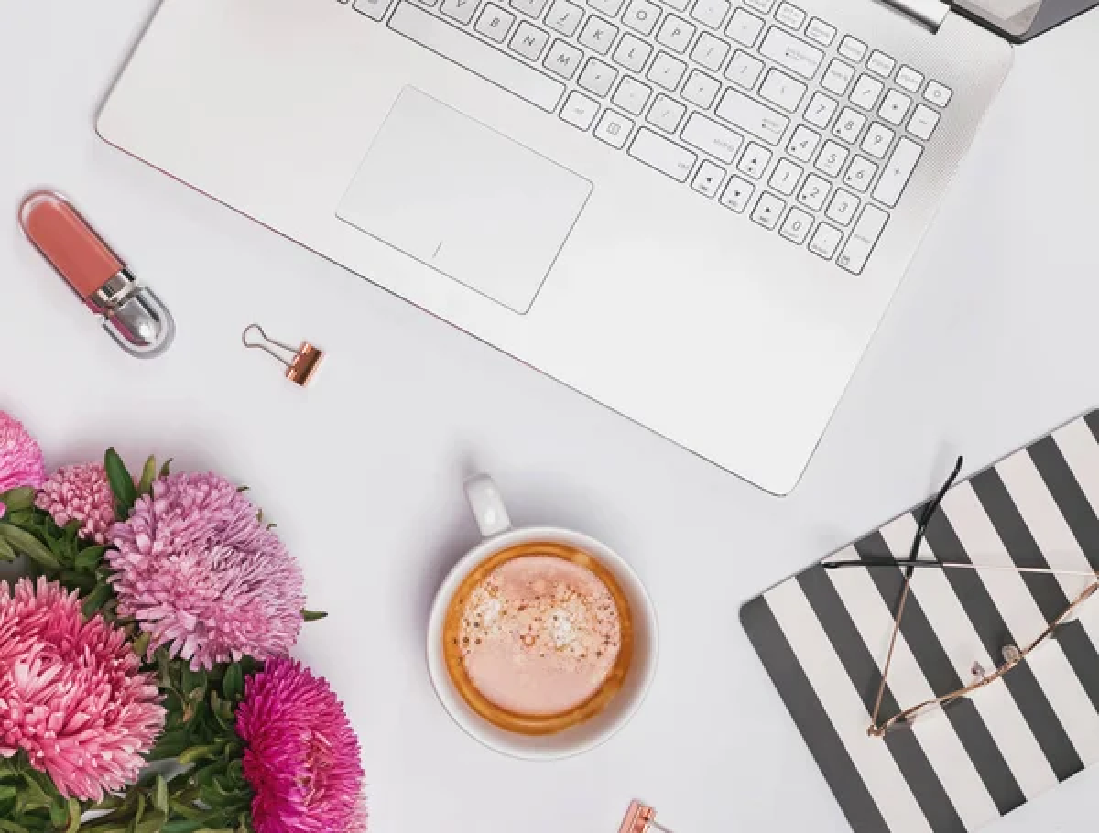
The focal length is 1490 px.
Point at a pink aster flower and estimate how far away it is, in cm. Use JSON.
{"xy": [206, 573], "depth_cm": 62.2}
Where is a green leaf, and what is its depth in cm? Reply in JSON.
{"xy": [119, 484], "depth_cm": 65.7}
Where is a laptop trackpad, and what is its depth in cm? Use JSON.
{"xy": [464, 200], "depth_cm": 68.3}
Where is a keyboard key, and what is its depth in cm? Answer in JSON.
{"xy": [753, 116], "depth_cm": 67.6}
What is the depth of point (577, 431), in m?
0.709
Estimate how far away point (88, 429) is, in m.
0.712
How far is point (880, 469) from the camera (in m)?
0.707
